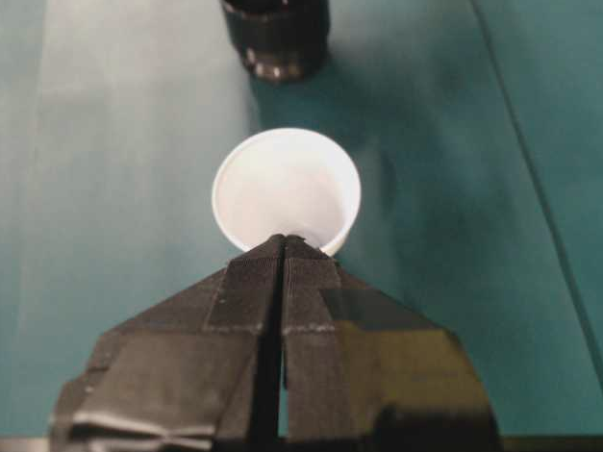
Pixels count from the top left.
Is point [425, 276] less than 7 inches out from the lens?

No

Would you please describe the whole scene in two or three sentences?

A white, round container sits on a green surface, just beyond the dark fingers of a gripper. Behind it, at the top edge of the photo, is a dark object that is only partly in view. The picture is slightly blurry, and a dark line runs across the green surface on the right.

Depth-wise, how much farther is point [211, 16] than the white paper cup located at [285, 188]? No need to be exact. Say it as you would aloud.

Four inches

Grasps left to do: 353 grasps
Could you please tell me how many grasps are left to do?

There are 353 grasps left to do.

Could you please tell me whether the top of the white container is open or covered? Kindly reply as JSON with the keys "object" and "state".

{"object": "white container", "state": "open"}

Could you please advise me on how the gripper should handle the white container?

Please grip it gently by its sides, so that it isn't squashed or tipped over.

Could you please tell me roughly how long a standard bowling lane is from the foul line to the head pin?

A standard bowling lane is 60 feet, or about 18.3 metres, from the foul line to the head pin.

Work out how far point [19, 306] is from the camera's viewpoint. No need to be exact. Say it as you would aloud.

Fifteen inches

depth of point [113, 283]
No need to be exact. Say it as you would aloud.

Fifteen inches

